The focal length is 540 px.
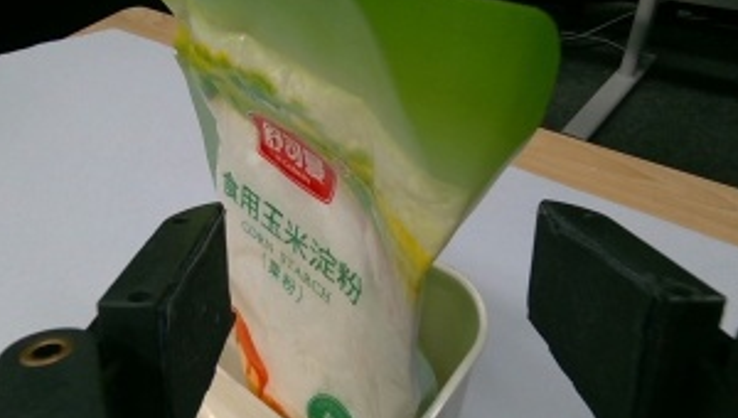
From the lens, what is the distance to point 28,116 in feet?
1.52

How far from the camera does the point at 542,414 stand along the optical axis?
0.25 metres

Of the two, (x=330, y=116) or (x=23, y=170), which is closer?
(x=330, y=116)

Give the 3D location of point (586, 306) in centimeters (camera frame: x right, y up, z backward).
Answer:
(3.4, -1.5, -8.5)

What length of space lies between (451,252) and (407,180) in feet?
0.70

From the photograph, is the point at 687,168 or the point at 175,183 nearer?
the point at 175,183

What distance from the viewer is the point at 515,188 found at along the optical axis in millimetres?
364

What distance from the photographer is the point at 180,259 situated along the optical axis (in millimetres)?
78

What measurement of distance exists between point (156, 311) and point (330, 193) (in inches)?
3.41

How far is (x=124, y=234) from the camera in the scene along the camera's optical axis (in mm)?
350

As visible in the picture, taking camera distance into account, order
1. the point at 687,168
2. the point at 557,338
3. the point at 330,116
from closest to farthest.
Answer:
the point at 557,338
the point at 330,116
the point at 687,168

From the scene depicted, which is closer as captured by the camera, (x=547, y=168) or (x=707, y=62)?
(x=547, y=168)

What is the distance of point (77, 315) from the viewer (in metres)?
0.30

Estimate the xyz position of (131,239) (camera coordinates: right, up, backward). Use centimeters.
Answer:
(-15.8, -2.0, -34.5)

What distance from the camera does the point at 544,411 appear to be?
0.25m

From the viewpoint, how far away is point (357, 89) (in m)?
0.12

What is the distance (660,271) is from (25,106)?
54.9 cm

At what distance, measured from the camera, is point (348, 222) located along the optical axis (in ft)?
0.49

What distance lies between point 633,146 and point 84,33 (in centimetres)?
136.5

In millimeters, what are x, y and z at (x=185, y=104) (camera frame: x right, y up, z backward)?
(-162, 92, -460)

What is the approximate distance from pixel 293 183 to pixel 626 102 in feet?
5.54

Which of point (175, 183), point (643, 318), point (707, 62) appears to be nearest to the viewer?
point (643, 318)

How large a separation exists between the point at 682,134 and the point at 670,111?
10.5 centimetres
